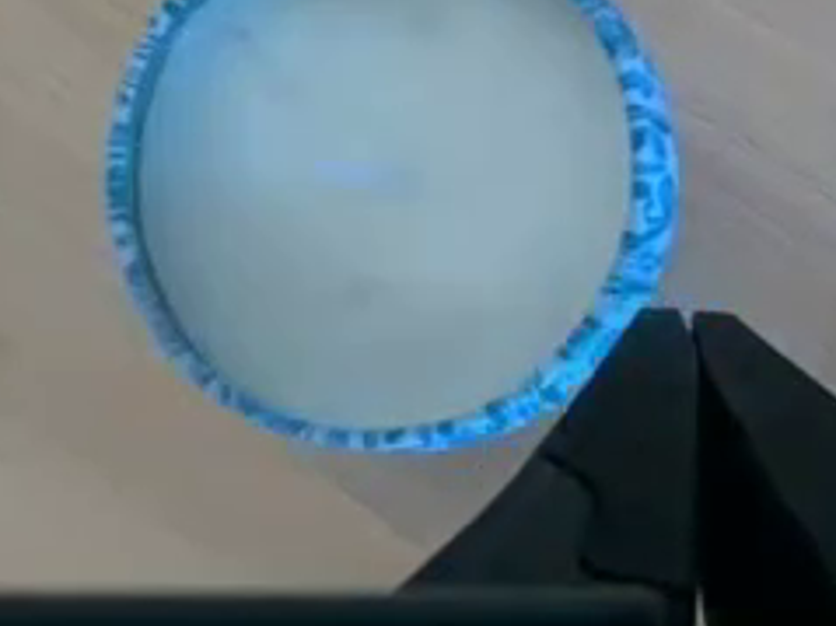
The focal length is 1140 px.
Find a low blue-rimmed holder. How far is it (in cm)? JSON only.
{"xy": [393, 173], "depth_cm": 12.8}
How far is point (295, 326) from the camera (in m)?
0.123
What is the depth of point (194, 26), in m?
0.124
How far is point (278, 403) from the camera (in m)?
0.120
